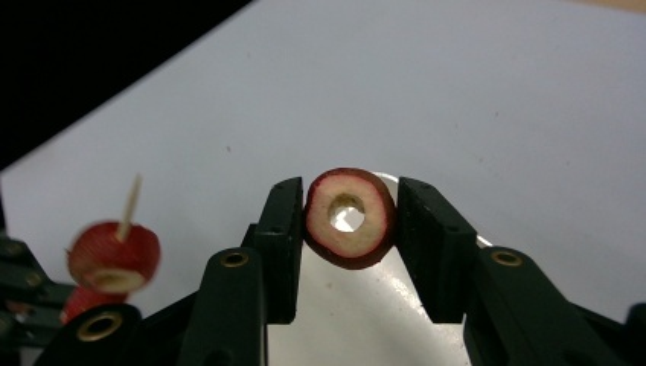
The z-distance from the camera to the surface at <159, 211> is 272 mm.
The skewered slices at <115, 255> appears at a camera distance of 116 mm.
A straight line from the surface at <482, 325> to the surface at <518, 44> would be 270 mm long.
Seen from the camera, the surface at <482, 325> lies at a depth of 64 mm.
Relative to the camera, the surface at <538, 156> sits at a depth of 206 mm.
